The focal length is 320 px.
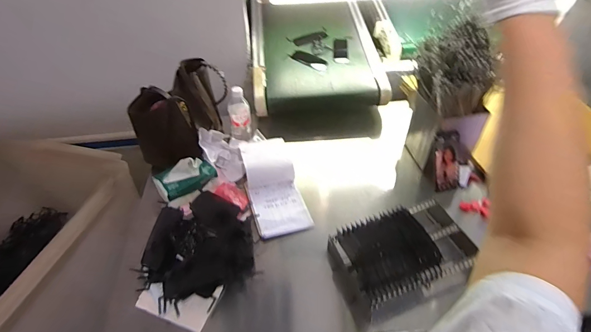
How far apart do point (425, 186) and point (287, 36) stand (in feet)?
2.682

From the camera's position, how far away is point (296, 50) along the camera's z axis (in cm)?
131.1

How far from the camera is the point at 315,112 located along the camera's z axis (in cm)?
117.5

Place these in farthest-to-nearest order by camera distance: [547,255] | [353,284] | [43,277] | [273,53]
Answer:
[273,53], [43,277], [353,284], [547,255]

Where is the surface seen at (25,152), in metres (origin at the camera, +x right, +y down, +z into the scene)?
(-1.188, -0.060, 1.425)

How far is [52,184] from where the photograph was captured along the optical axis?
1.536 m

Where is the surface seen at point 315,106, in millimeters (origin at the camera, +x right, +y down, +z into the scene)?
(73, -214, 1167)

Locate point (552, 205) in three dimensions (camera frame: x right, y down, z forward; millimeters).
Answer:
(206, 32, 259)

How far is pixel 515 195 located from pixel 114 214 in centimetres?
116.2

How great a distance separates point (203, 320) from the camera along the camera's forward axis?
0.708 metres

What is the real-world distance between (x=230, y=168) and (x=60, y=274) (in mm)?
592

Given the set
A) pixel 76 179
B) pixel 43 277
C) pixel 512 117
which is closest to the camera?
pixel 512 117

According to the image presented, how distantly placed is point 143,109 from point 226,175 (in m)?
0.306

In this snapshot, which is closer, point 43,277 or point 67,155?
point 43,277

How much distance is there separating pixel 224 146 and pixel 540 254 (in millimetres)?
946

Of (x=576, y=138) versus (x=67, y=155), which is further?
(x=67, y=155)

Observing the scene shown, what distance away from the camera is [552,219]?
0.256m

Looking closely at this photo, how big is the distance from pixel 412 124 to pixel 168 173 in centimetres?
75.8

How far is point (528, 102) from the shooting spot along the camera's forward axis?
276mm

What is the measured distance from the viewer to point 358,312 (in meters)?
0.728

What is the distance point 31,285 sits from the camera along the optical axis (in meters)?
0.865

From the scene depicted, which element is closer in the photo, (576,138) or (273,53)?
(576,138)

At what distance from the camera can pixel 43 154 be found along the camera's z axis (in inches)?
58.06
